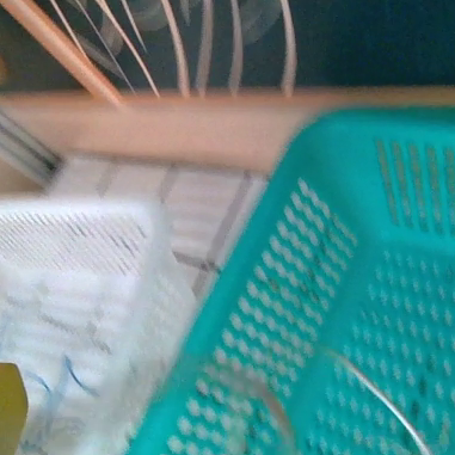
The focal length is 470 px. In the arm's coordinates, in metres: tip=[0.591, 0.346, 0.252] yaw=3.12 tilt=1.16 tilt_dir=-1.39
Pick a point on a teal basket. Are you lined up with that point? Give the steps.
Teal basket: pixel (419, 244)
Where the gripper would land if it went straight down: below the picture
Gap right in the picture ≈ 0.030 m
Gap up in the picture ≈ 0.152 m
Picture right, in the arm's axes = (cos(yaw), sin(yaw)) = (cos(3.12), sin(3.12)) = (-1.000, 0.022)
Picture up, in the arm's axes = (-sin(yaw), cos(yaw)) = (-0.022, -1.000)
Move = gap right × picture right + gap up × picture up = 0.030 × (-1.000, 0.022) + 0.152 × (-0.022, -1.000) = (-0.033, -0.151) m
Goal = tip + move = (0.591, 0.346) + (-0.033, -0.151) = (0.558, 0.195) m
Distance to move = √((-0.033)² + (-0.151)²) = 0.155 m
Lined up (within 0.02 m)? 0.155 ≥ 0.02, so no
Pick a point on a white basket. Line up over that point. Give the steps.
White basket: pixel (69, 289)
Where the gripper would land if it went straight down: below the picture
Gap right in the picture ≈ -0.311 m
Gap up in the picture ≈ 0.202 m
Picture right, in the arm's axes = (cos(yaw), sin(yaw)) = (cos(3.12), sin(3.12)) = (-1.000, 0.022)
Picture up, in the arm's axes = (-sin(yaw), cos(yaw)) = (-0.022, -1.000)
Move = gap right × picture right + gap up × picture up = -0.311 × (-1.000, 0.022) + 0.202 × (-0.022, -1.000) = (0.307, -0.209) m
Goal = tip + move = (0.591, 0.346) + (0.307, -0.209) = (0.898, 0.137) m
Distance to move = √(0.307² + (-0.209)²) = 0.371 m
Already lined up (within 0.02 m)? 0.371 ≥ 0.02, so no
